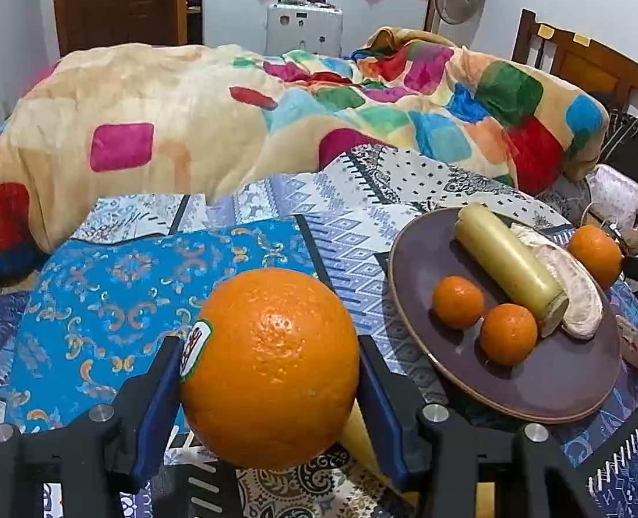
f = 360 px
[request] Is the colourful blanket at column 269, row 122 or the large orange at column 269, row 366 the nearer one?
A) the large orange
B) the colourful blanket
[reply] A) the large orange
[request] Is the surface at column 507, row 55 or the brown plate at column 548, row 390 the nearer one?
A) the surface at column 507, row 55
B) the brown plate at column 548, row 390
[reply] B) the brown plate at column 548, row 390
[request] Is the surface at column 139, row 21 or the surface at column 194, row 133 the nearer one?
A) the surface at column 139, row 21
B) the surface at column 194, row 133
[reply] B) the surface at column 194, row 133
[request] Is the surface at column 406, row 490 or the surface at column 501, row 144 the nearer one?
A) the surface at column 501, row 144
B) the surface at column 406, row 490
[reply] B) the surface at column 406, row 490
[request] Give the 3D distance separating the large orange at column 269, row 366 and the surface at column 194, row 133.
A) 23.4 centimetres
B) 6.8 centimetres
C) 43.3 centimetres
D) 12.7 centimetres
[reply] C) 43.3 centimetres
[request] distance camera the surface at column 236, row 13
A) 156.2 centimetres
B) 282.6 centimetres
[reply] A) 156.2 centimetres
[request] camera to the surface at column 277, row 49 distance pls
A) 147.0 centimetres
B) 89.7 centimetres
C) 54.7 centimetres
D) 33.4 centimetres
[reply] A) 147.0 centimetres
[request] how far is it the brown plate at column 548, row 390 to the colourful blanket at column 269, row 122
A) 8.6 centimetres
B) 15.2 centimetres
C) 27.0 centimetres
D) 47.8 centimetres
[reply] D) 47.8 centimetres
